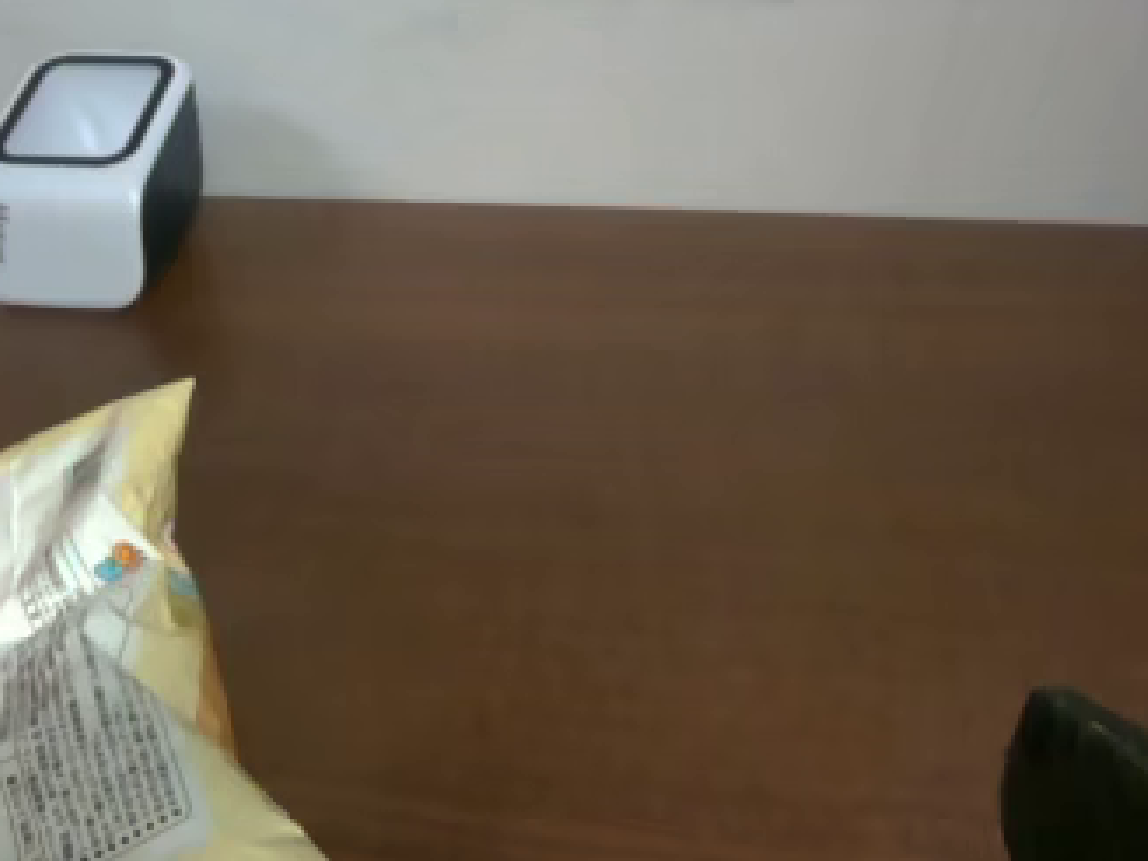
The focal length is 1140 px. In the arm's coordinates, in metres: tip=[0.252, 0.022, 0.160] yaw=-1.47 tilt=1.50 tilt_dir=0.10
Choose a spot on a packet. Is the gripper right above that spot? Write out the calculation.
Packet: at (96, 841)
Where the gripper would land: below the image
Error right in the image ≈ -0.073 m
Error up in the image ≈ 0.082 m
Image right, in the arm's axes = (cos(yaw), sin(yaw)) = (cos(-1.47), sin(-1.47)) = (0.101, -0.995)
Image up, in the arm's axes = (-sin(yaw), cos(yaw)) = (0.995, 0.101)
Move = error right * image right + error up * image up = -0.073 * (0.101, -0.995) + 0.082 * (0.995, 0.101) = (0.074, 0.081) m
New position = tip + move = (0.252, 0.022) + (0.074, 0.081) = (0.326, 0.103) m
Distance to move = sqrt(0.074^2 + 0.081^2) = 0.110 m
Lined up (within 0.02 m)? 0.110 >= 0.02, so no
